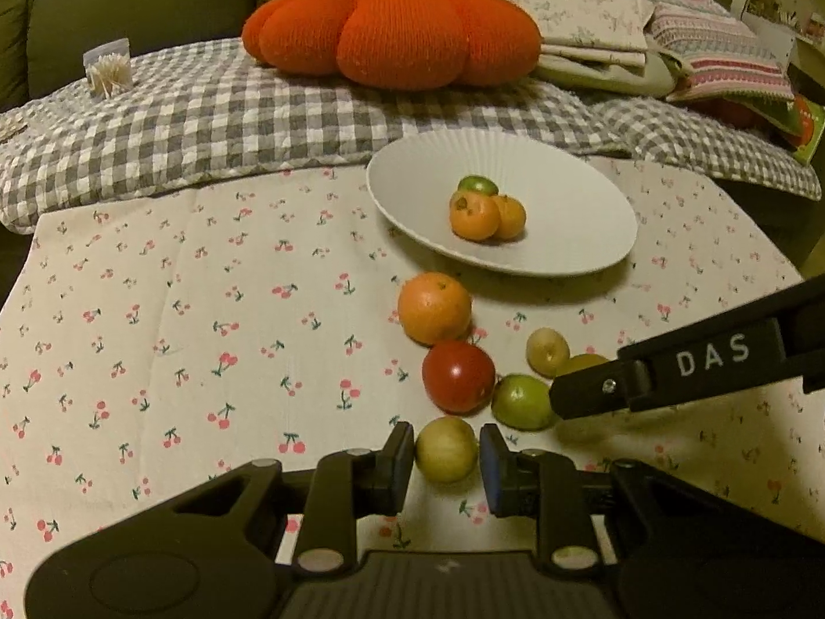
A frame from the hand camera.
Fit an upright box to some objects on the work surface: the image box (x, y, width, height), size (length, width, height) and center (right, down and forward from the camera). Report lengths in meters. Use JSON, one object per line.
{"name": "red tomato", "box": [422, 340, 74, 74], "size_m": [0.035, 0.030, 0.027], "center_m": [0.023, 0.038, 0.221]}

